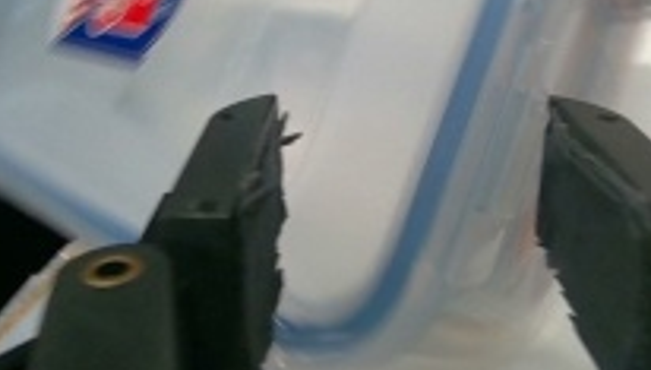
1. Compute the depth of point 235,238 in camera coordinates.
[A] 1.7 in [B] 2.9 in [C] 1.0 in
B
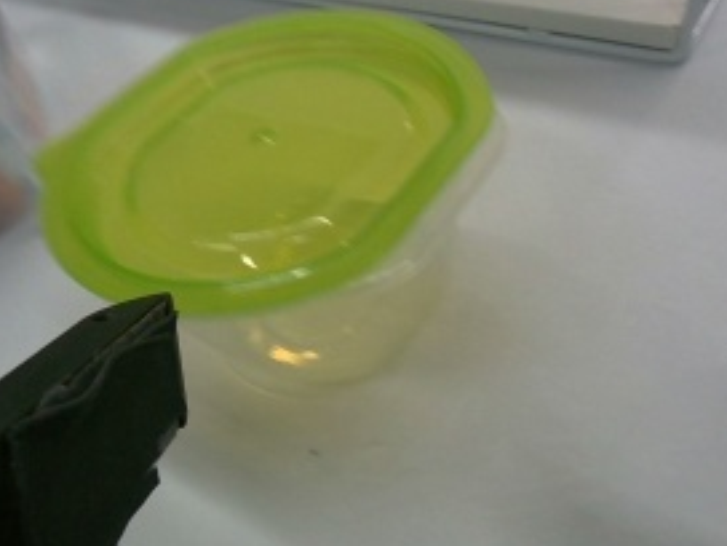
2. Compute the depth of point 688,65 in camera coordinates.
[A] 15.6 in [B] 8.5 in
B
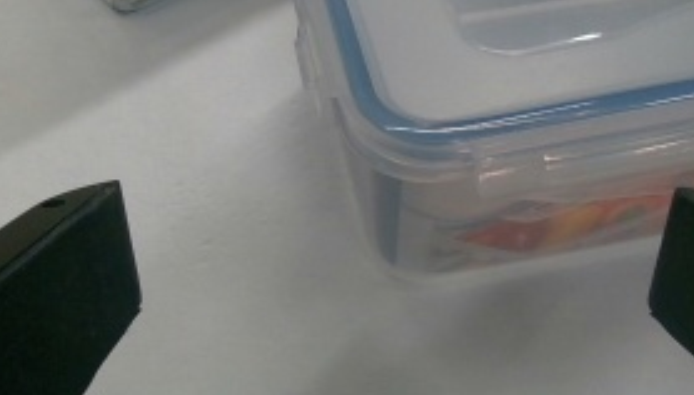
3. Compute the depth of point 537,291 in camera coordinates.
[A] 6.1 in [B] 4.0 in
A
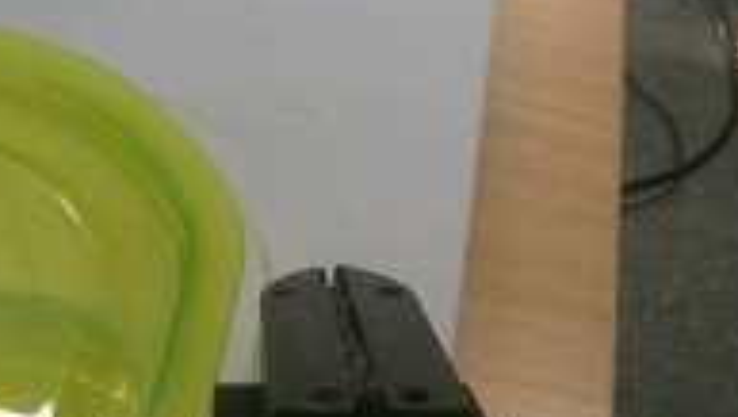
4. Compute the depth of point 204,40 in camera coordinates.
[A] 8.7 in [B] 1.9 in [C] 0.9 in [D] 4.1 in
A
